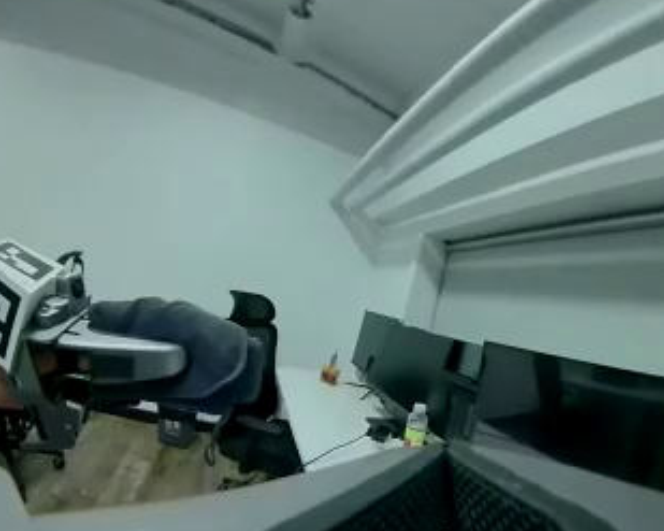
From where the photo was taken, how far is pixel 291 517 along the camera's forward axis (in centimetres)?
6.7

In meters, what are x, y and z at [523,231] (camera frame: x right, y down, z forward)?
(0.897, -0.178, 1.365)

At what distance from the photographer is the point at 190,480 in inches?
67.75

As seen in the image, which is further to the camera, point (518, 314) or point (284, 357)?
point (284, 357)

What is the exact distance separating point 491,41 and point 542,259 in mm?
932

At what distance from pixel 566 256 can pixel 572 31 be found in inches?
44.10

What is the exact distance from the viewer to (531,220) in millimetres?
1247

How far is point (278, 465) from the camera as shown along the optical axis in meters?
1.365

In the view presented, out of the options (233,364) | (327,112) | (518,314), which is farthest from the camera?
(327,112)

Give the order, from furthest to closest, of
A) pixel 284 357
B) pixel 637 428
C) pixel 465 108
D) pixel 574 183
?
pixel 284 357 > pixel 465 108 > pixel 574 183 > pixel 637 428

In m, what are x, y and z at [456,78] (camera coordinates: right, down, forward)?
(0.366, -0.626, 0.936)

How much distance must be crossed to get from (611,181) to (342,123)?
8.169ft

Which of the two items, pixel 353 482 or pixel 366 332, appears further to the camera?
pixel 366 332

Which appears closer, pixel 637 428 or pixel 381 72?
pixel 637 428

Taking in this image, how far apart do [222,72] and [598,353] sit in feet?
10.646

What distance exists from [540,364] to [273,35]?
3297 millimetres

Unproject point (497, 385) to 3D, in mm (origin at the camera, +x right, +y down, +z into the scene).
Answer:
(439, 341, 782)

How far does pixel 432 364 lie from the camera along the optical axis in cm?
109.5

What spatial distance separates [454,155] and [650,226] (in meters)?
1.054

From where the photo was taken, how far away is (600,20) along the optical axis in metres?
0.906

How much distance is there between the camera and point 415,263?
2.012 meters

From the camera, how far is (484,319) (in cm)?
151.1

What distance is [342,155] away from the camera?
2.859m
